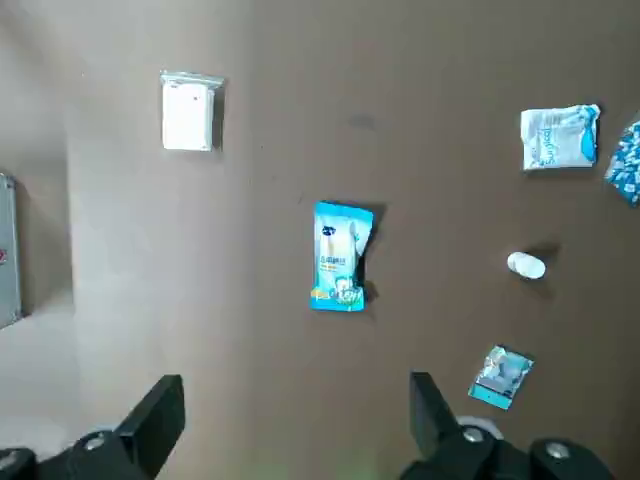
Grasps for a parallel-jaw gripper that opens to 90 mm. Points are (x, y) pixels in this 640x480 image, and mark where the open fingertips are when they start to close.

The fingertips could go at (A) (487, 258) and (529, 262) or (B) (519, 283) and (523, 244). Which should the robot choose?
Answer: B

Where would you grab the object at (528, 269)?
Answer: [[517, 279], [532, 249]]

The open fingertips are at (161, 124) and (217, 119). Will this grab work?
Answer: Yes

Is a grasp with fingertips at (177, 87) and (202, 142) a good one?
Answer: No

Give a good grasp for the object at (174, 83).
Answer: [[161, 113], [218, 117]]

